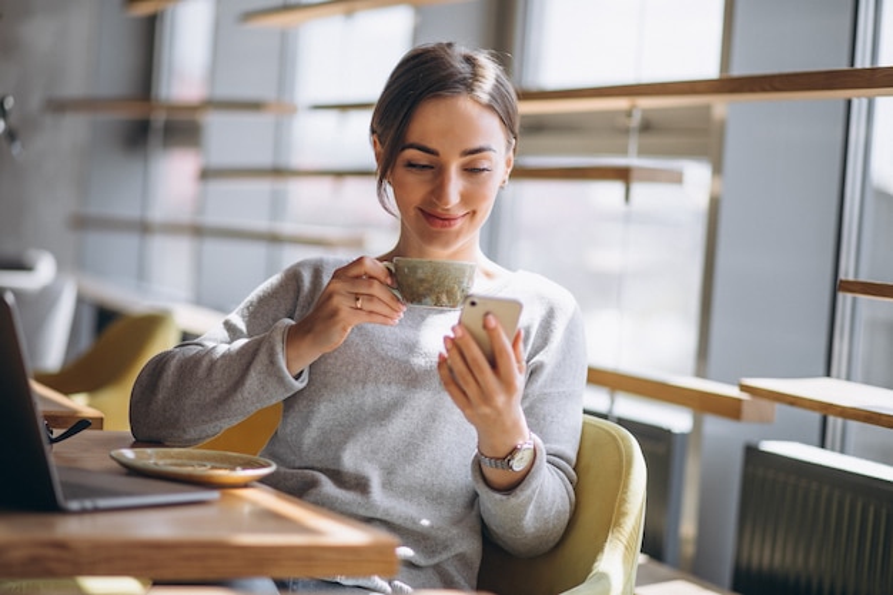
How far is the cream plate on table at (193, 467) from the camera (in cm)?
156.8
